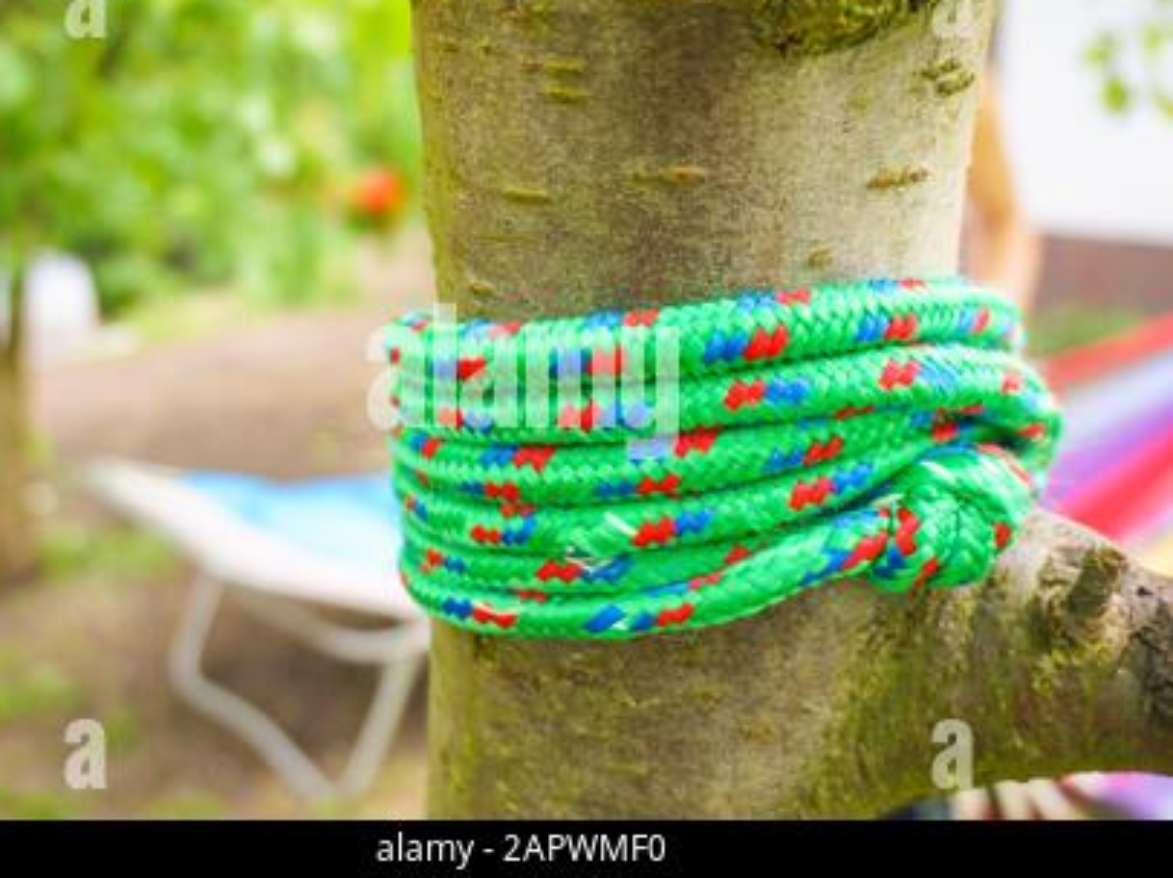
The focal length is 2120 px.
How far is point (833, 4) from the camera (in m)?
1.724
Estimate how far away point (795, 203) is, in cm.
176.2
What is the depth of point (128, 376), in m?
5.341
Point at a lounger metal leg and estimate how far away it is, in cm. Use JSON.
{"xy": [229, 700], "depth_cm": 358.6}
